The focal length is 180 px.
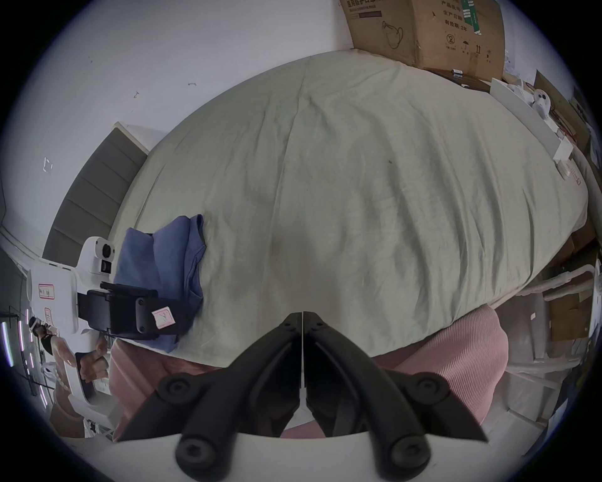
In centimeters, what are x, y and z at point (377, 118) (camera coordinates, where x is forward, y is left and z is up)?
(22.0, -12.1, 19.3)

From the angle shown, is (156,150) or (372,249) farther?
(156,150)

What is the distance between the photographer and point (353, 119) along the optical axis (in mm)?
233

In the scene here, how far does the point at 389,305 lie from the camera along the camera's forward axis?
5.12 inches

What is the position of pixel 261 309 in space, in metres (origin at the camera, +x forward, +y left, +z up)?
(0.162, 0.039, -0.066)

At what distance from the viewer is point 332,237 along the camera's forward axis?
0.17 meters

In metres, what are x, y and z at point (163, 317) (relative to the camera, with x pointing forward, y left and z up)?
(0.134, 0.139, -0.077)

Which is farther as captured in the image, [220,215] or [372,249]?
[220,215]

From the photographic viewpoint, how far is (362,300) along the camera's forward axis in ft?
0.45

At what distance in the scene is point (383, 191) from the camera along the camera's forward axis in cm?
16.9

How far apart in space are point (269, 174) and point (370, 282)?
187 mm

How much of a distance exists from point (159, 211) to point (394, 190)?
45.8 cm

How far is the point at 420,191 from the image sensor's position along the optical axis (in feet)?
0.51

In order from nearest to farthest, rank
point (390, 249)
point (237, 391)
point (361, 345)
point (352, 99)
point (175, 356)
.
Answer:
point (237, 391) < point (361, 345) < point (390, 249) < point (175, 356) < point (352, 99)

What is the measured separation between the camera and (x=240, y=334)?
0.518ft

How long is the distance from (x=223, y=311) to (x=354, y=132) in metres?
0.29

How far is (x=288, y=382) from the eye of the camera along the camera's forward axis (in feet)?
0.22

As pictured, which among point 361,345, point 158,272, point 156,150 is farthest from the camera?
point 156,150

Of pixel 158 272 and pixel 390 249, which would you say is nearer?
pixel 390 249

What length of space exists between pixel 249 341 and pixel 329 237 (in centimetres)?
12.9

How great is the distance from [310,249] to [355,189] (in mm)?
81

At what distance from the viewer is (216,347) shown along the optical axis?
6.30 inches

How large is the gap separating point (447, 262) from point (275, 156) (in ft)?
0.83
